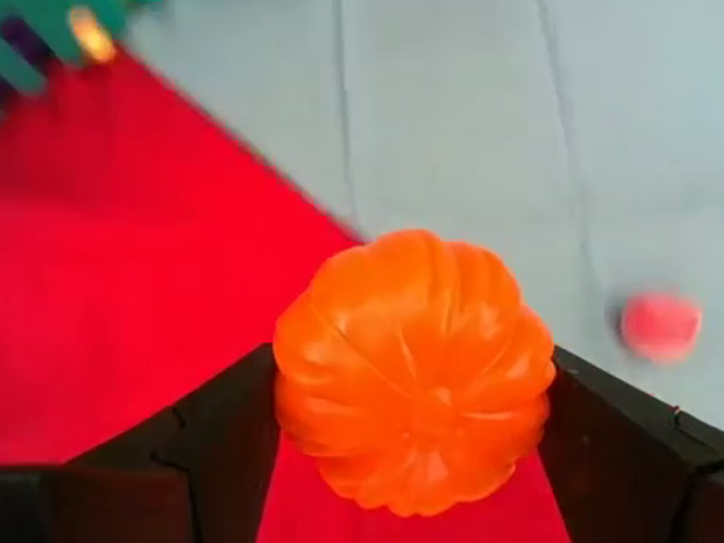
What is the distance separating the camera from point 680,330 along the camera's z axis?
8.33 inches

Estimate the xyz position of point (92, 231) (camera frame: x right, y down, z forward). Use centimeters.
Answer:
(-12.6, -1.9, 23.7)

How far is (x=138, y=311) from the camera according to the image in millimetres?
227

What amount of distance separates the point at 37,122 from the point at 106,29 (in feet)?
0.196

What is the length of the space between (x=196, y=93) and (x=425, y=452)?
232mm

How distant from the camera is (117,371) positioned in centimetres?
21.9

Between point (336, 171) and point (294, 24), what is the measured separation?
0.295 feet

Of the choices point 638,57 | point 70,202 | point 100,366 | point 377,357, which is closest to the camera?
point 377,357

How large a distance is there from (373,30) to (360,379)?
0.775ft

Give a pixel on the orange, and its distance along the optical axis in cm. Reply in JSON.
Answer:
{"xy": [412, 370], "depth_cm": 8.5}

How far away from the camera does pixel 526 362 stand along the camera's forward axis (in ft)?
0.281

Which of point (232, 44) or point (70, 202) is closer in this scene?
point (70, 202)

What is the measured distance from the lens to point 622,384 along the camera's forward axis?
83mm

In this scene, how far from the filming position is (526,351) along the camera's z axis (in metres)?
0.088

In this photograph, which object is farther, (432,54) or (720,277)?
(432,54)

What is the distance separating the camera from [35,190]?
0.243 m

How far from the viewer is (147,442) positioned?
6.4 centimetres

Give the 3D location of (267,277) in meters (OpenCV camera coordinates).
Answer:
(-0.043, 0.003, 0.233)
